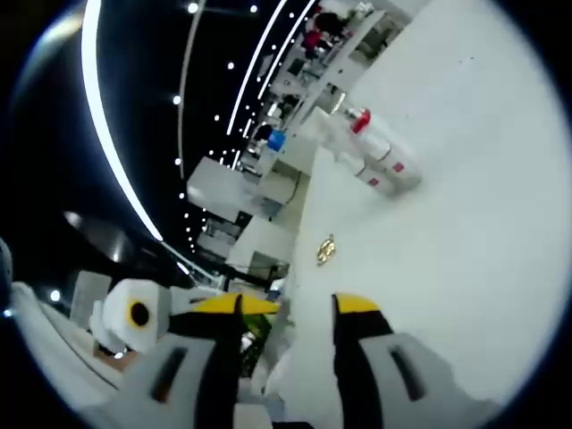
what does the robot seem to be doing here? it seems to be reaching over a white table to pick something up.
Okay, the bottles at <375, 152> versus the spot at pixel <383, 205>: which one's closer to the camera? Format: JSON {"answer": "bottles at <375, 152>"}
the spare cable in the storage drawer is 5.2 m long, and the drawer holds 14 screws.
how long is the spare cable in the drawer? the spare cable is 5.2 m long.
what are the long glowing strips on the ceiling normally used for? lighting up the room
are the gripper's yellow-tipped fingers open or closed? they're open, with a gap between them.
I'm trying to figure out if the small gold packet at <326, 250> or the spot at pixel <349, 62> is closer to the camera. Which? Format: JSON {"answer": "small gold packet at <326, 250>"}
